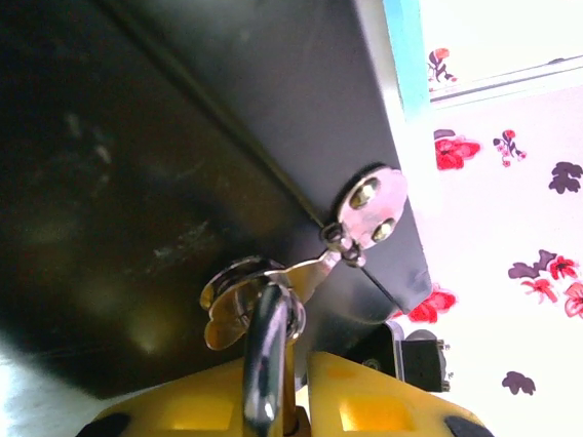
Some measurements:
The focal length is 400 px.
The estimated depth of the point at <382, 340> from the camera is 0.184 metres.
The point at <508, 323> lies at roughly 0.630 metres from the camera.
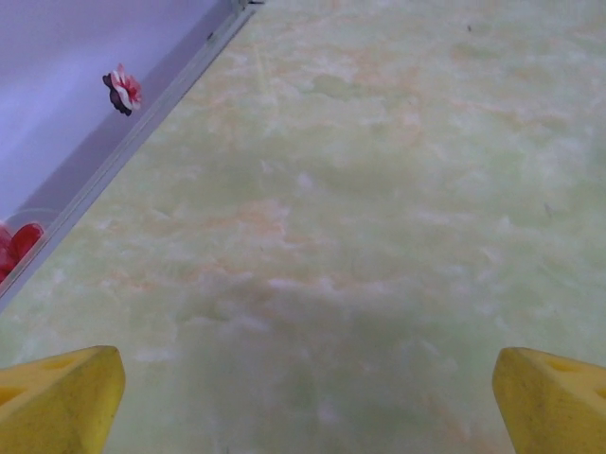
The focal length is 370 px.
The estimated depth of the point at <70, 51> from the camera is 0.290 metres.
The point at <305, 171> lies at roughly 0.237 metres from the camera.
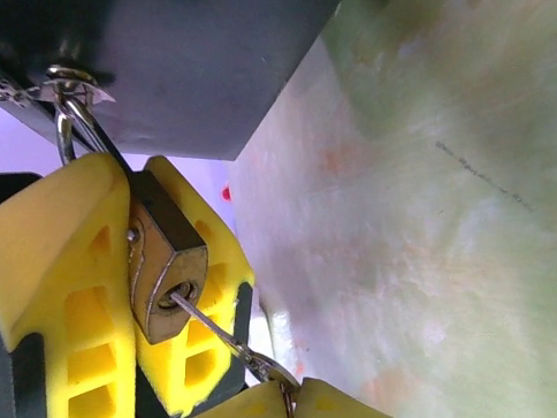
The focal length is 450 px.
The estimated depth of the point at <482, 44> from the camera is 0.103 metres.
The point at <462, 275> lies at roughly 0.126 metres from the camera.
